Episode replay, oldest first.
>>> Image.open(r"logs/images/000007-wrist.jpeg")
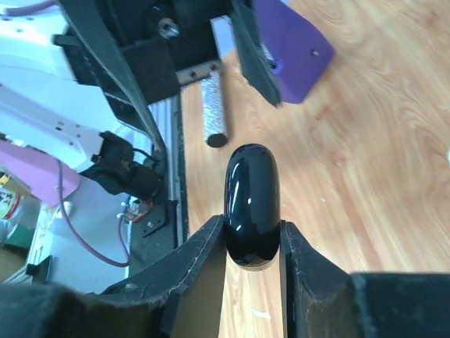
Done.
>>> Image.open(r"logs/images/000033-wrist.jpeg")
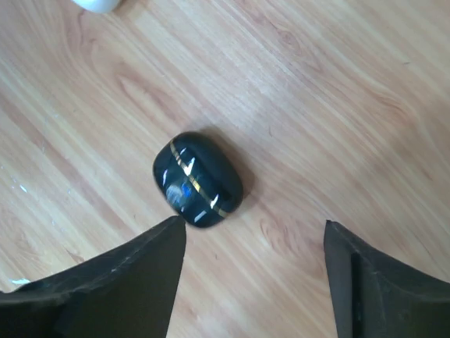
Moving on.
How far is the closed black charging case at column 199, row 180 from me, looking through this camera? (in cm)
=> 17.8cm
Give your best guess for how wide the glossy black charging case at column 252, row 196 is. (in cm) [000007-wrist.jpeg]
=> 2.2cm
